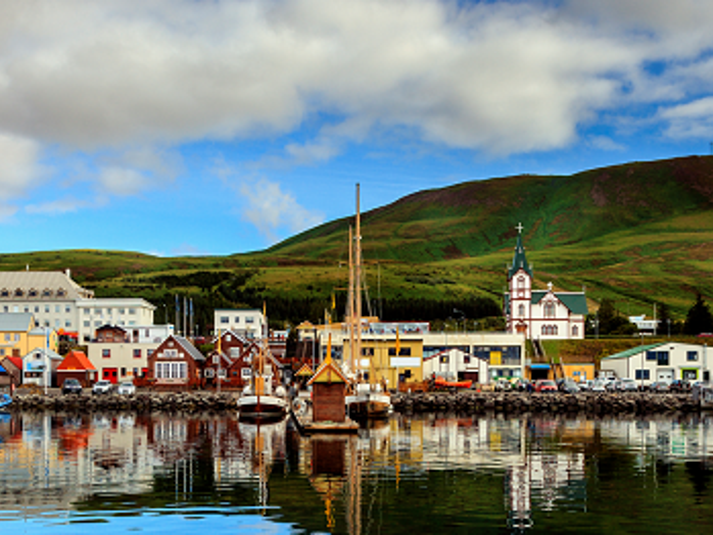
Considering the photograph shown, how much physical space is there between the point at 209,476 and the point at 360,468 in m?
5.70

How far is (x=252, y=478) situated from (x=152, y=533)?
10347 millimetres

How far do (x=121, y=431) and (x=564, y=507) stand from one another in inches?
1313

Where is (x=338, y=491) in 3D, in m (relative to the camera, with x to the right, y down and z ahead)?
(-0.58, 6.95, 30.09)

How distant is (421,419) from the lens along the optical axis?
213 feet

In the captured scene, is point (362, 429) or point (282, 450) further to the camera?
point (362, 429)

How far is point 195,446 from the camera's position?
45371mm

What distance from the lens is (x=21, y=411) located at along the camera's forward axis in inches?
2914

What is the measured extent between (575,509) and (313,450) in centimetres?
1773

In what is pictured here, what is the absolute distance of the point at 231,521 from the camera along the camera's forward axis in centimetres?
2474

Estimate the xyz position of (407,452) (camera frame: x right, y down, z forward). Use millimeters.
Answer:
(2192, 8013, 42078)

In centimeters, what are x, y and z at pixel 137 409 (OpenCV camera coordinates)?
(-1722, 1118, 7566)

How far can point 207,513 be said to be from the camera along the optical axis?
26069 mm

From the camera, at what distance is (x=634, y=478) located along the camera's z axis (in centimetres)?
3372

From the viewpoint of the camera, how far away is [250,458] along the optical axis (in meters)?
39.7

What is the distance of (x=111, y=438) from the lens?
49964 mm

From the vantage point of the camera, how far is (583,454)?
1655 inches

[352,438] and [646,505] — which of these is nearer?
[646,505]

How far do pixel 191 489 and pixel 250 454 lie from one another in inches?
420

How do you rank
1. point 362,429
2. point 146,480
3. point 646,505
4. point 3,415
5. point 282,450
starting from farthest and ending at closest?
1. point 3,415
2. point 362,429
3. point 282,450
4. point 146,480
5. point 646,505

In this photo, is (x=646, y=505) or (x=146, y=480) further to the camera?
(x=146, y=480)

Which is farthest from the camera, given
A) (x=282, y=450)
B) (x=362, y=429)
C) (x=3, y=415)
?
(x=3, y=415)

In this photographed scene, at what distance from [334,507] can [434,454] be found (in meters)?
14.9
